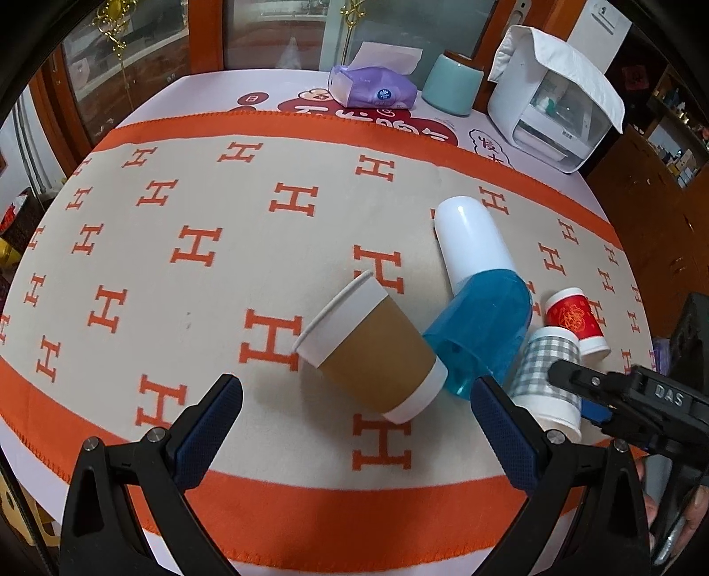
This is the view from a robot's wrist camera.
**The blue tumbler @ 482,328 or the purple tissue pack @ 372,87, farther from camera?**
the purple tissue pack

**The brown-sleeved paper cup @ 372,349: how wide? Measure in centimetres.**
6.0 centimetres

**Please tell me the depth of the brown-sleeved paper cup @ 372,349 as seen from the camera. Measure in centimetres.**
15.2 centimetres

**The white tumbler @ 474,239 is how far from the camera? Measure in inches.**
8.5 inches

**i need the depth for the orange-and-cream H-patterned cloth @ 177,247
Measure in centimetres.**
22.0 centimetres

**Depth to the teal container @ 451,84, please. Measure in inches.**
15.3 inches

